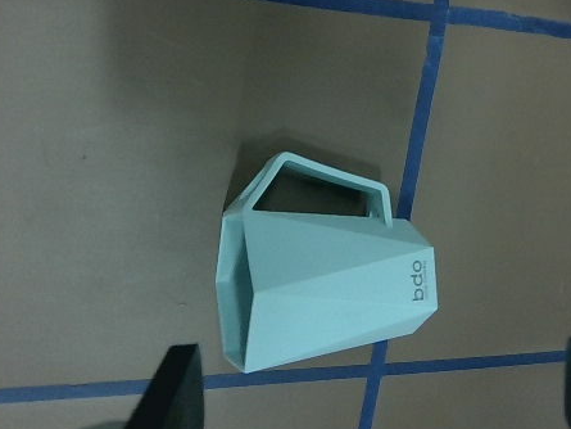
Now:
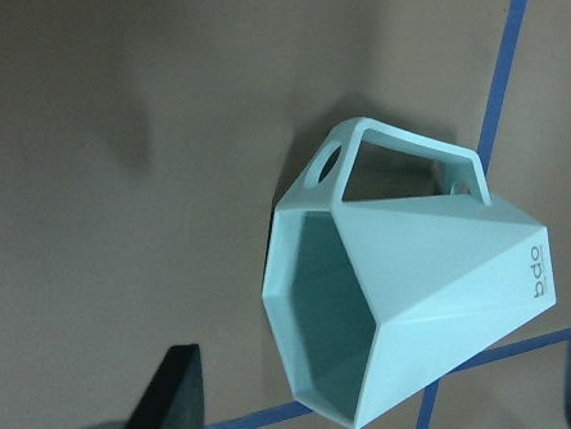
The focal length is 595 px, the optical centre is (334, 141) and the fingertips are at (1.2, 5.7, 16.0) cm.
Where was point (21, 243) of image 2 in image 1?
[44, 221]
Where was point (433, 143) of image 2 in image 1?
[345, 175]
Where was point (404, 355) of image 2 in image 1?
[282, 322]
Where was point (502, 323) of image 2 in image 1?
[377, 314]
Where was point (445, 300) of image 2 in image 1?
[319, 286]
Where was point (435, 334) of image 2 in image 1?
[313, 312]
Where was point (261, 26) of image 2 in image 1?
[210, 84]
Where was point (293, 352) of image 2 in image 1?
[229, 324]
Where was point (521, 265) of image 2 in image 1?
[400, 273]
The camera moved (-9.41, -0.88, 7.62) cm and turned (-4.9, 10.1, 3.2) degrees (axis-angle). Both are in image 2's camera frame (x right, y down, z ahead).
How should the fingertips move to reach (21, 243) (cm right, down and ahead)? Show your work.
Match in image 1: (44, 221)
Lens distortion: small
Without the rotation = (44, 221) rotated by (4.9, -10.1, -3.2) degrees = (-92, 196)
Parallax in x = -92 - 21 = -113 px
Pixels from centre = -92 - 334 = -426 px
Depth = (focal length * move right - pixels from centre * move ahead) / parallax = (595 * (-9.41) - (-426) * 7.62) / (-113) = (-5598.95 - (-3246.12)) / (-113) = -2352.83 / (-113) = 20.8 cm
Right of the camera = (x - centre x) * depth / focal length = (21 - 334) * 20.8 / 595 = -10.9 cm
Down from the camera = (y - centre y) * depth / focal length = (243 - 141) * 20.8 / 595 = 3.6 cm
From the fingertips = (right, down, depth) - fingertips = (-10.9, 3.6, 20.8) - (1.2, 5.7, 16.0) = (-12.1, -2.1, 4.8) cm
Would closing now pinch that exact spot? no
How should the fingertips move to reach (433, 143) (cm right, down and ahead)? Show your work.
Match in image 1: (345, 175)
Lens distortion: small
Without the rotation = (345, 175) rotated by (4.9, -10.1, -3.2) degrees = (240, 126)
Parallax in x = 240 - 433 = -193 px
Pixels from centre = 240 - 334 = -94 px
Depth = (focal length * move right - pixels from centre * move ahead) / parallax = (595 * (-9.41) - (-94) * 7.62) / (-193) = (-5598.95 - (-716.28)) / (-193) = -4882.67 / (-193) = 25.3 cm
Right of the camera = (x - centre x) * depth / focal length = (433 - 334) * 25.3 / 595 = 4.2 cm
Down from the camera = (y - centre y) * depth / focal length = (143 - 141) * 25.3 / 595 = 0.1 cm
From the fingertips = (right, down, depth) - fingertips = (4.2, 0.1, 25.3) - (1.2, 5.7, 16.0) = (3.0, -5.6, 9.3) cm
Would closing now pinch that exact spot? no
